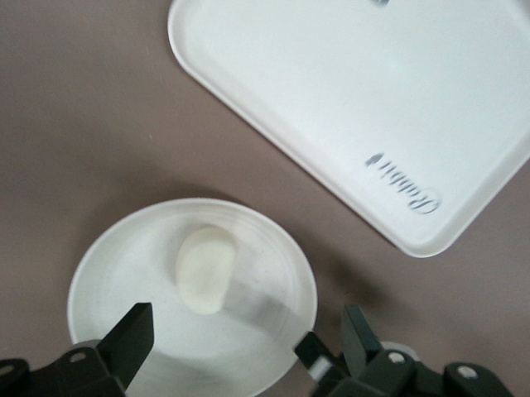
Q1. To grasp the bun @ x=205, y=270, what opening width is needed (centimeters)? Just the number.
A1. 4.8

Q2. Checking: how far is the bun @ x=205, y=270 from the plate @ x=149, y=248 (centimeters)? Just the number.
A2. 4.8

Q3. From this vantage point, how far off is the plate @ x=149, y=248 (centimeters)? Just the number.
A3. 25.3

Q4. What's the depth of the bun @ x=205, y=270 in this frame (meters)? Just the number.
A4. 0.260

